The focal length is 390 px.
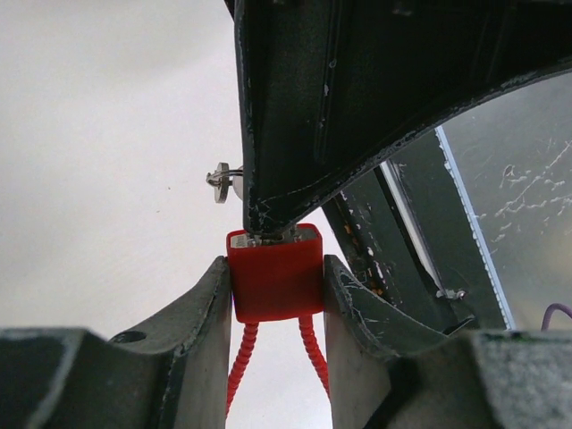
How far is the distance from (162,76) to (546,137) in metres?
0.42

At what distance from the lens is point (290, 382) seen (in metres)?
0.40

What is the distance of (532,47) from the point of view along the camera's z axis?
3.27 inches

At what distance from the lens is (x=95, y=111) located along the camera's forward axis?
308mm

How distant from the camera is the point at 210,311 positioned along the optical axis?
0.09m

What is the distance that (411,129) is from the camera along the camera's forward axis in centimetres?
10.4

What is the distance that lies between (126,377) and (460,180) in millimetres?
420

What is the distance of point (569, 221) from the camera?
1.515 ft

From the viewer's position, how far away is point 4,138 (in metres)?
0.29

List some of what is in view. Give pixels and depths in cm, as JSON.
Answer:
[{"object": "red lock", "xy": [274, 278], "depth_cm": 13.0}]

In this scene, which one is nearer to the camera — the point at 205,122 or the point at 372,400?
the point at 372,400

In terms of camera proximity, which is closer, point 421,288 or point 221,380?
point 221,380

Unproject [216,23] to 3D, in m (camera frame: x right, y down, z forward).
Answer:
(-0.059, -0.162, 0.324)

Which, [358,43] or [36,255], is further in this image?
[36,255]

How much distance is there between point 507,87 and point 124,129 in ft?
0.97

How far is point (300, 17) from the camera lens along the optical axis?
92 mm

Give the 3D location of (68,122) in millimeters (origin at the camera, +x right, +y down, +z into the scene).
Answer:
(-173, -73, 304)

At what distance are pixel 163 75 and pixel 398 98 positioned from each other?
0.27 metres
